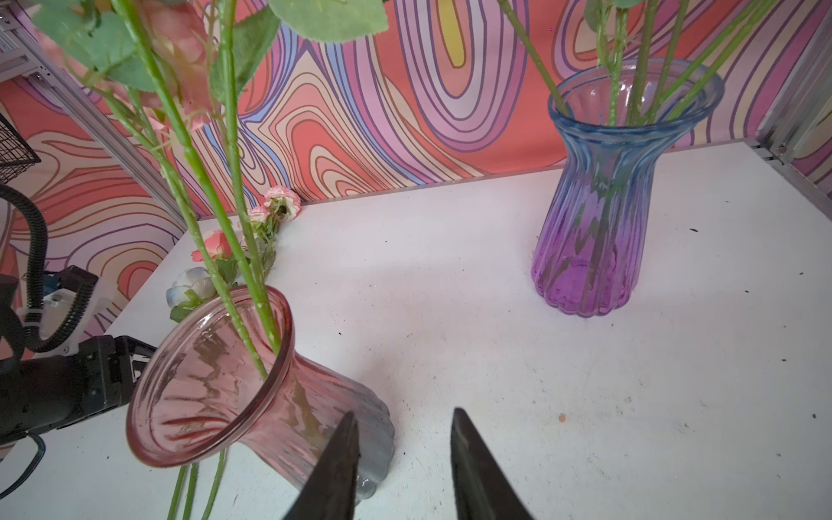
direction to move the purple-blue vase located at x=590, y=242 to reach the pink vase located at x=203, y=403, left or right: left
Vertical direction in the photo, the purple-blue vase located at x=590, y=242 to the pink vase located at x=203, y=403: down.
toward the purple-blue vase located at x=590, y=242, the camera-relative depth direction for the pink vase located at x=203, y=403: farther
